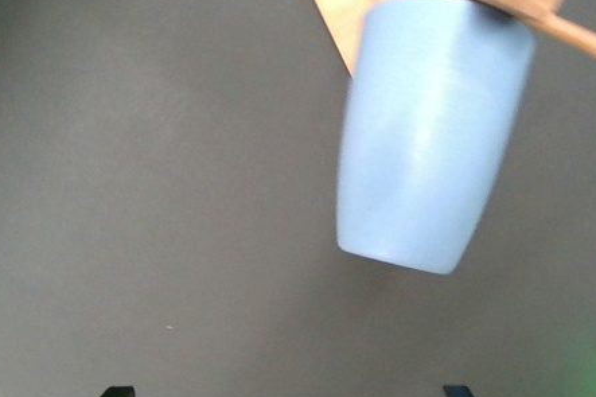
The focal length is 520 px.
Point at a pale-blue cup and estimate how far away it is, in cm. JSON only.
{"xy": [445, 58], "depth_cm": 20.7}
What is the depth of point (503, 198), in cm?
56.1
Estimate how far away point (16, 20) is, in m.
0.52
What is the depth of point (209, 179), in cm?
57.0
